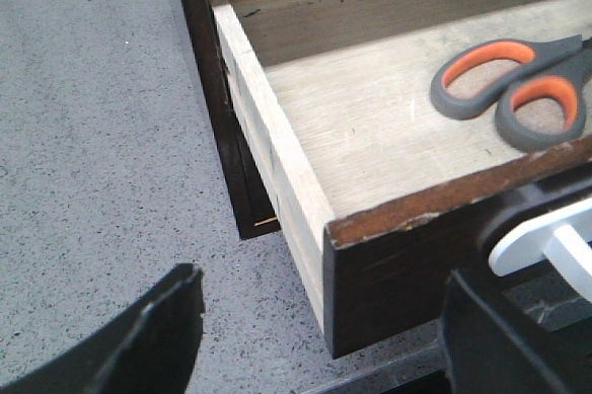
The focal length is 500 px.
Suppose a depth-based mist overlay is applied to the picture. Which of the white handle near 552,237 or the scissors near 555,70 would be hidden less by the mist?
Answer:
the white handle
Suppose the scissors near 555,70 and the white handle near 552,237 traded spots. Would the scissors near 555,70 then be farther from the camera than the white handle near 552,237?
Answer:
no
